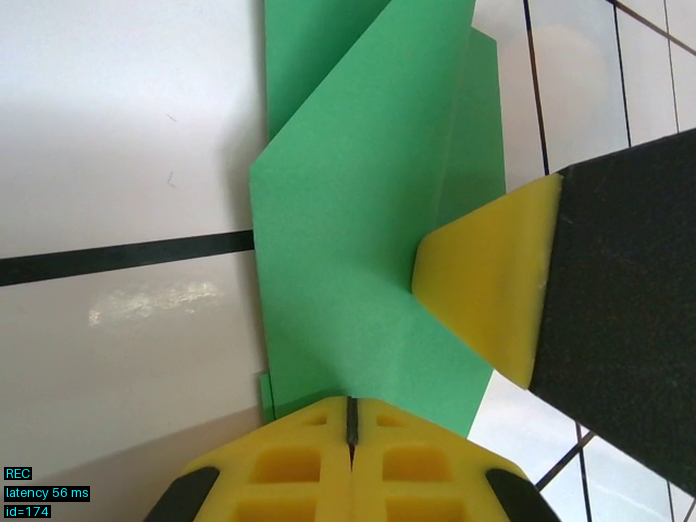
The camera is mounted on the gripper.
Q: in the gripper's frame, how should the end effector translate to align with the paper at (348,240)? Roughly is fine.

left: 0.00 meters, up: 0.03 meters

